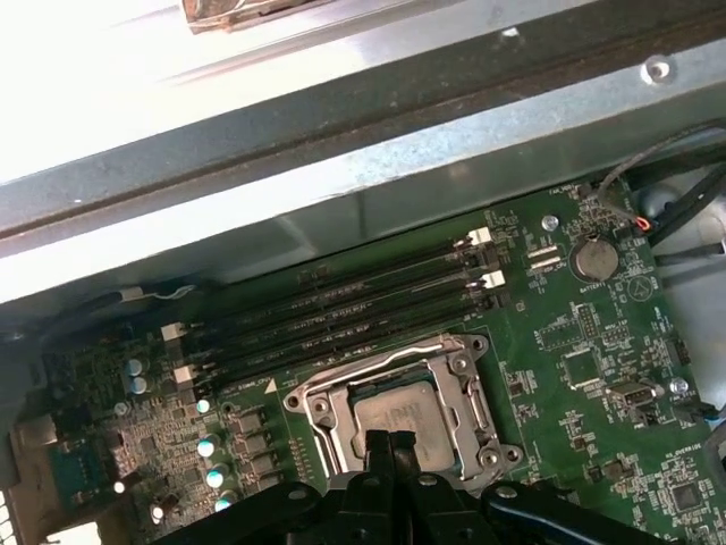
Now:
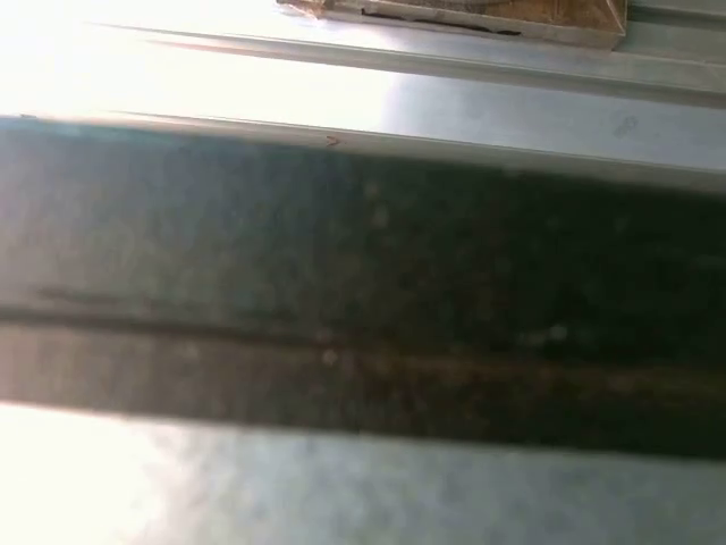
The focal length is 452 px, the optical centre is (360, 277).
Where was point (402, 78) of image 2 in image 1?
[311, 53]
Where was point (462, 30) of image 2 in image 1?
out of view
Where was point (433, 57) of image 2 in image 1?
[328, 26]
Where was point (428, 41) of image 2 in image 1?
[318, 15]
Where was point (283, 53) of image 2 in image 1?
[215, 72]
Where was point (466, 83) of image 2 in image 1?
[360, 35]
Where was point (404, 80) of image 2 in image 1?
[313, 53]
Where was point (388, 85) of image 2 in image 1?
[303, 62]
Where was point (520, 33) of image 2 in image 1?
out of view
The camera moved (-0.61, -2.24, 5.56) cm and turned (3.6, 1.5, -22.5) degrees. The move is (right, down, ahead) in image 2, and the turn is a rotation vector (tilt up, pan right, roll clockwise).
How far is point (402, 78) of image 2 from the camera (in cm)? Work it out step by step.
Match in image 1: (311, 53)
Lens distortion: small
With the camera's turn undone = (311, 53) rotated by (-3.6, -1.5, 22.5) degrees = (383, 83)
Parallax in x = 383 - 402 = -19 px
Pixels from centre = 383 - 360 = 23 px
Depth = (focal length × move right - pixels from centre × move ahead) / parallax = (452 × (-0.61) - 23 × 5.56) / (-19) = (-275.72 - 127.88) / (-19) = -403.6 / (-19) = 21.2 cm
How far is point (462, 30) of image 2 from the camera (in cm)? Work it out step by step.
Match in image 1: out of view, so can't triangulate
Depth ≈ 20.7 cm
